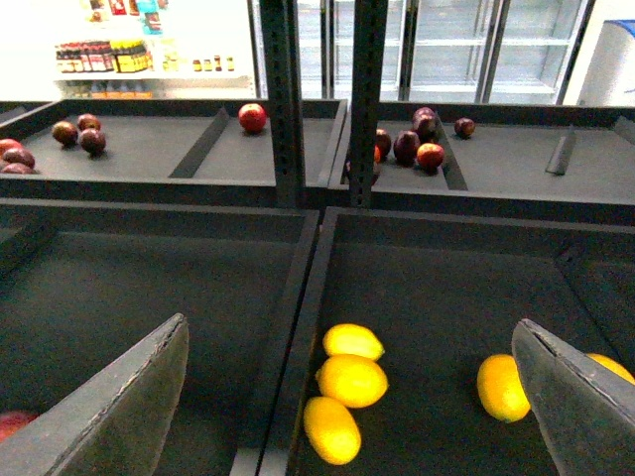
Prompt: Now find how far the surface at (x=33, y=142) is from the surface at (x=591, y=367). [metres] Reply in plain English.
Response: I get 1.699 meters.

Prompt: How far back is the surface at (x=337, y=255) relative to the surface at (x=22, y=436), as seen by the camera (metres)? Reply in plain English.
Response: Roughly 0.739 meters.

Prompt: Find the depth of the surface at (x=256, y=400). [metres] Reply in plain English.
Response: It's roughly 0.462 meters from the lens.

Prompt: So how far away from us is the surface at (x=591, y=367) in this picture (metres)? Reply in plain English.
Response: About 0.080 meters.

